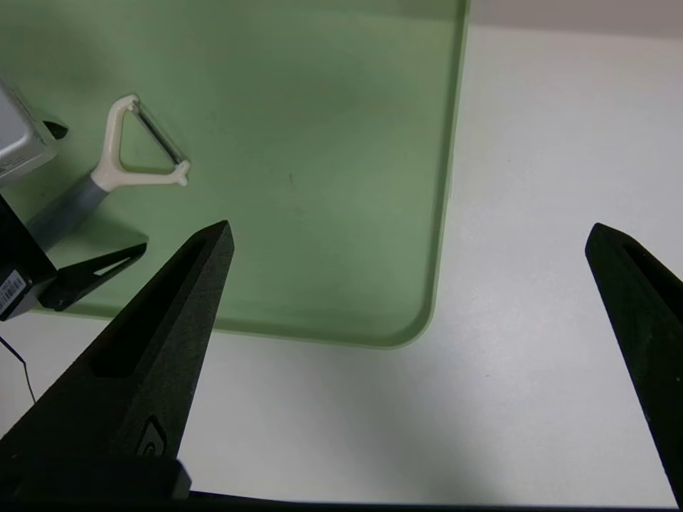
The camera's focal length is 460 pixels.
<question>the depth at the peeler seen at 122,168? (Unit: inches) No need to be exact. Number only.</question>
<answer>13</answer>
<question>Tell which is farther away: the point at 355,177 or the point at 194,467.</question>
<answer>point at 194,467</answer>
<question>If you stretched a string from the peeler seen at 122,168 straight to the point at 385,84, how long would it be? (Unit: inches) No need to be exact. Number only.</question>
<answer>8</answer>
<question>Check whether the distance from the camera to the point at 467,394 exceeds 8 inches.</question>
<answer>Yes.</answer>
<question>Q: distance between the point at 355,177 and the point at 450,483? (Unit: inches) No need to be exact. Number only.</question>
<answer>10</answer>
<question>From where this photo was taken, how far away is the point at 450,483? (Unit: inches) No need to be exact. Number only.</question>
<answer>14</answer>
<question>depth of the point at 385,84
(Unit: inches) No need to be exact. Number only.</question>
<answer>12</answer>
